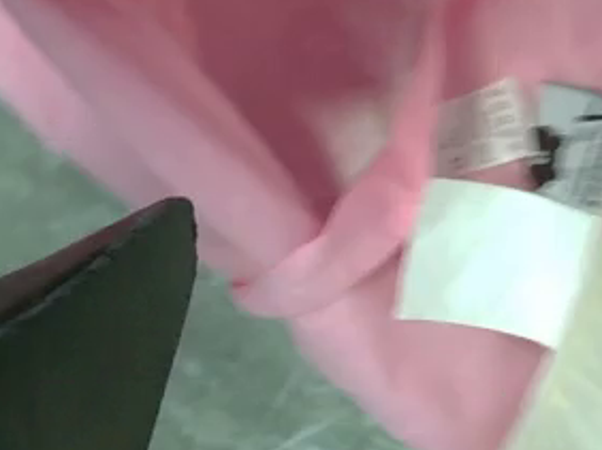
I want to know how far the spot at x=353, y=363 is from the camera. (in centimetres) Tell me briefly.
In camera coordinates, the spot at x=353, y=363 has a depth of 30.8 cm.
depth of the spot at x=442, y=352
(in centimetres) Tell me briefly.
The depth of the spot at x=442, y=352 is 29.5 cm.
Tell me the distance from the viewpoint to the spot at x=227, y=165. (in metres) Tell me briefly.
The depth of the spot at x=227, y=165 is 0.276 m.
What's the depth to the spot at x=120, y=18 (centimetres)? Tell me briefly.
Along the camera's viewing axis, the spot at x=120, y=18 is 25.6 cm out.
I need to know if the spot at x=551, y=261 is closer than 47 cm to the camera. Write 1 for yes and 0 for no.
1
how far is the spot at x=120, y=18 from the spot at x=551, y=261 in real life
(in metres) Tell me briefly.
A string stretched from the spot at x=551, y=261 to the spot at x=120, y=18 would measure 0.156 m.
